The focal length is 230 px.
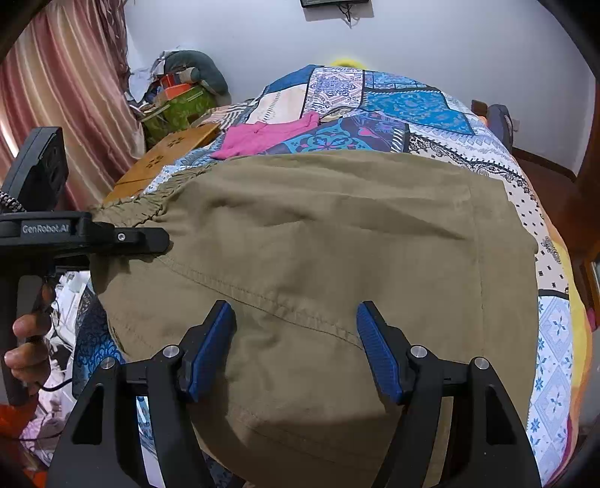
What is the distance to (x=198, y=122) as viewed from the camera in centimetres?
96.5

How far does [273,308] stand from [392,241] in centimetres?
8.7

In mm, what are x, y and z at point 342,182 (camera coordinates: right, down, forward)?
(41, -54, 181)

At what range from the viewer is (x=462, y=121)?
0.330 meters

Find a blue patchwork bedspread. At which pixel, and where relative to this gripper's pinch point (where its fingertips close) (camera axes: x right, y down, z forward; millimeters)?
(405, 100), offset (270, -395, 299)

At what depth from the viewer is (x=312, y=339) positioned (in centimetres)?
10.6

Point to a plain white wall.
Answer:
[430, 42]

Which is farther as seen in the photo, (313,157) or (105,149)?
(105,149)

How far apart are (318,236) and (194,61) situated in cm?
178.1

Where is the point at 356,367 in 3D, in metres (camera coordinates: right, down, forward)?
(0.029, 0.054, 0.094)

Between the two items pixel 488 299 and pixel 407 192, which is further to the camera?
pixel 407 192

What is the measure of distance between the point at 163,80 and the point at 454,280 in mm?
1920

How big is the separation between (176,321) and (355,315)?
0.096 meters

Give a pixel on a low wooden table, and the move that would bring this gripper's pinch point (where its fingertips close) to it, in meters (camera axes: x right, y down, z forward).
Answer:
(169, 157), offset (-0.423, -0.349, 0.536)

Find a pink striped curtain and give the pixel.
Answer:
(63,86)

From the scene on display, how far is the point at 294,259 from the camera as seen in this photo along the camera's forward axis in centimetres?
13.0

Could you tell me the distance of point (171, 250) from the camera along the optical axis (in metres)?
0.145

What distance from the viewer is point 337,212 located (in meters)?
0.154

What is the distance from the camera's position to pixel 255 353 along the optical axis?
0.100 meters

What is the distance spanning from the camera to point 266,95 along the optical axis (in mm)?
643

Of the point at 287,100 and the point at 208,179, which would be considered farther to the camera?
the point at 287,100
